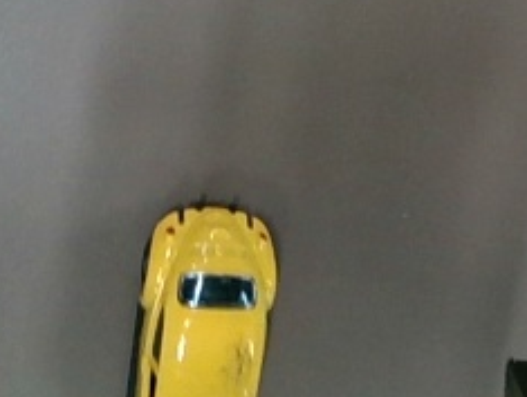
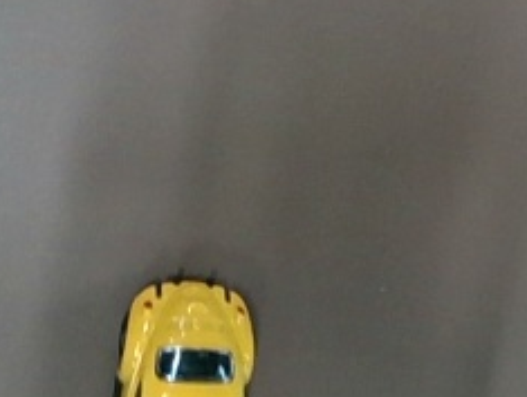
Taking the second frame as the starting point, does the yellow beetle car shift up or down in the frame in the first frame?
Up.
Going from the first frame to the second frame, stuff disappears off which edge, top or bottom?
Bottom.
